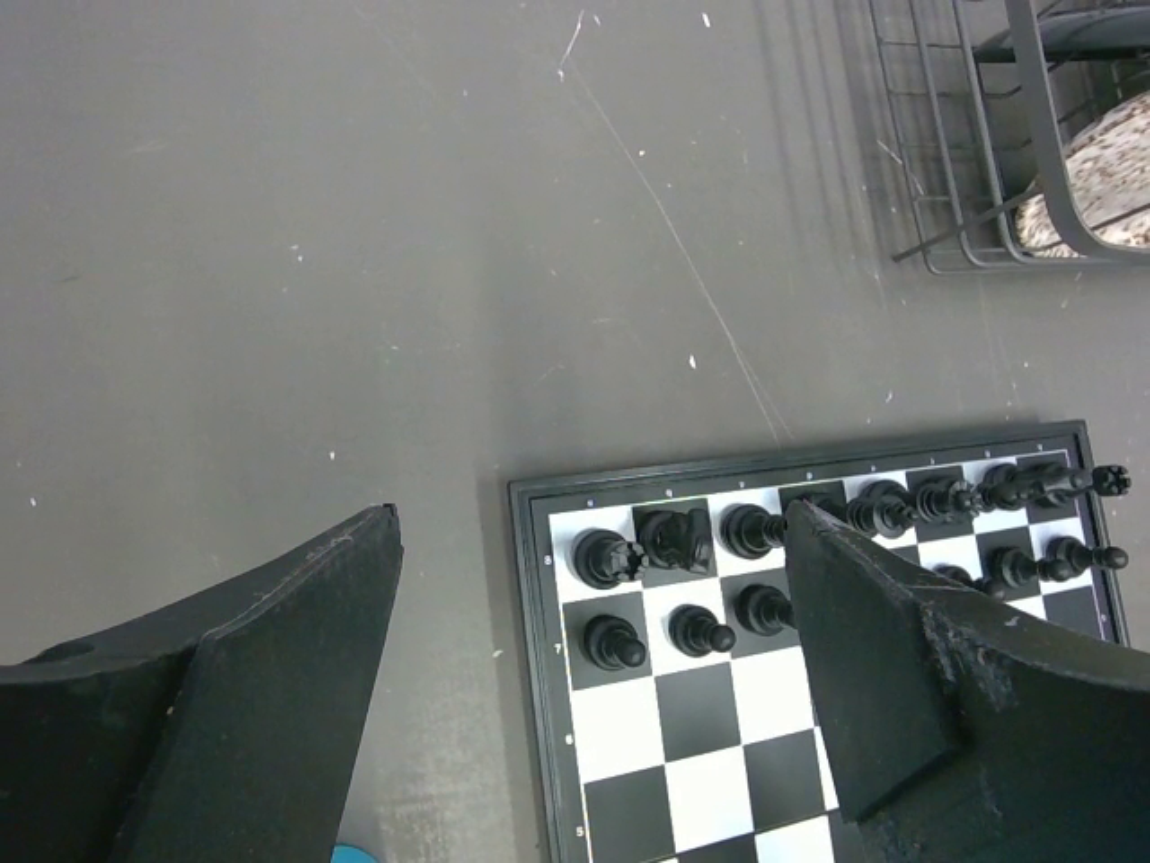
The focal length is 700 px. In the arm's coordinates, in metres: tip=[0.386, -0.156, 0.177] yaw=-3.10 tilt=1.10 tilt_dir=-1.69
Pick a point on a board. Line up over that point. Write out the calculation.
Board: at (685, 759)
Where the gripper would land: (482, 549)
Gap right in the picture ≈ 0.084 m
Gap up in the picture ≈ -0.086 m
Picture right, in the arm's axes = (cos(yaw), sin(yaw)) = (cos(-3.10), sin(-3.10)) = (-0.999, -0.042)
Picture up, in the arm's axes = (-sin(yaw), cos(yaw)) = (0.042, -0.999)
Move = gap right × picture right + gap up × picture up = 0.084 × (-0.999, -0.042) + (-0.086) × (0.042, -0.999) = (-0.088, 0.082) m
New position = tip + move = (0.386, -0.156) + (-0.088, 0.082) = (0.298, -0.074) m
Length of the move = √((-0.088)² + 0.082²) = 0.120 m
Lined up before moving (within 0.02 m)? 0.120 ≥ 0.02, so no
